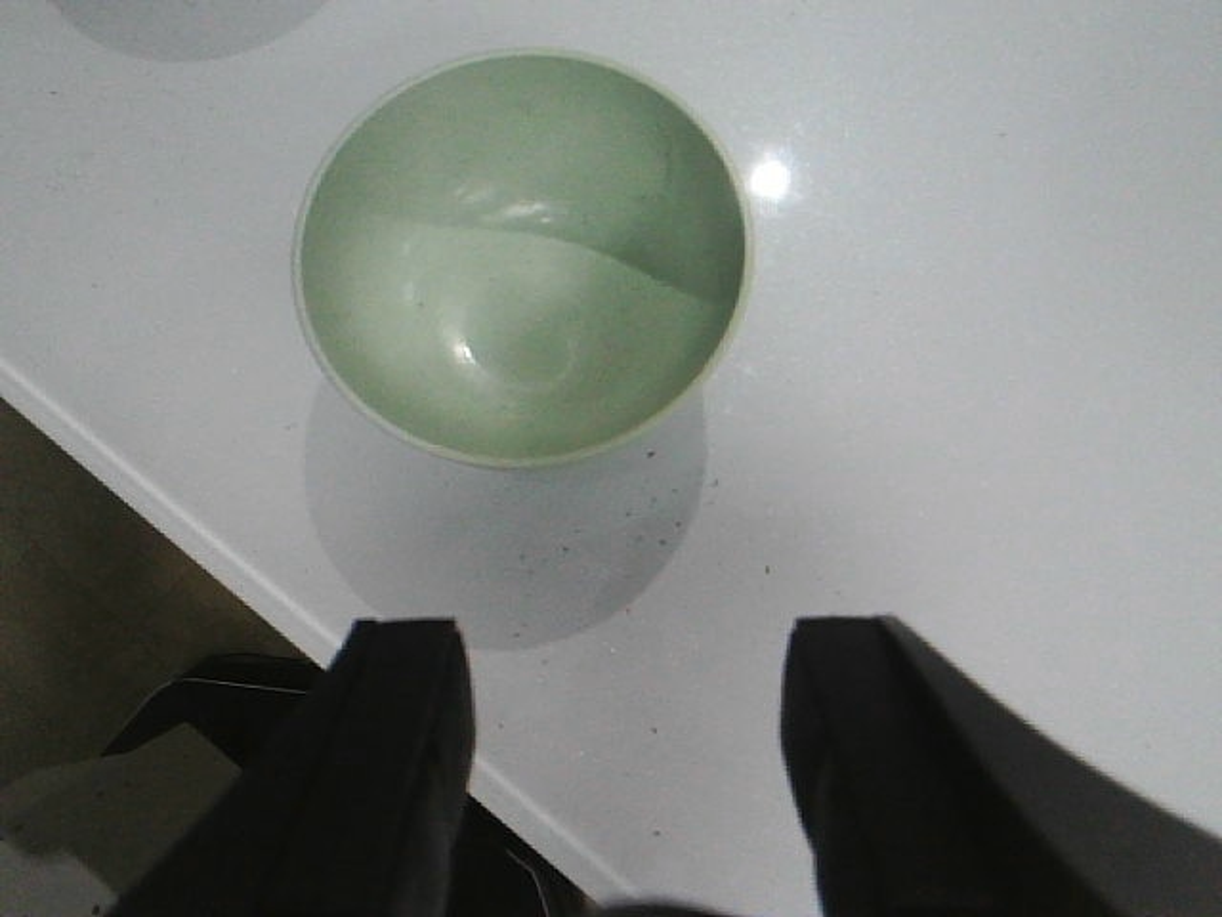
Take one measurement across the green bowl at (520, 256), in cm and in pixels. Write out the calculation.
True span ~ 13.0 cm
Edge pixels: (294, 259), (745, 259)
Span in pixels = 745 - 294 = 451 px
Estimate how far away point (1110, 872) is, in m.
0.067
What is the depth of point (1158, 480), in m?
0.319
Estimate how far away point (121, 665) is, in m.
1.128
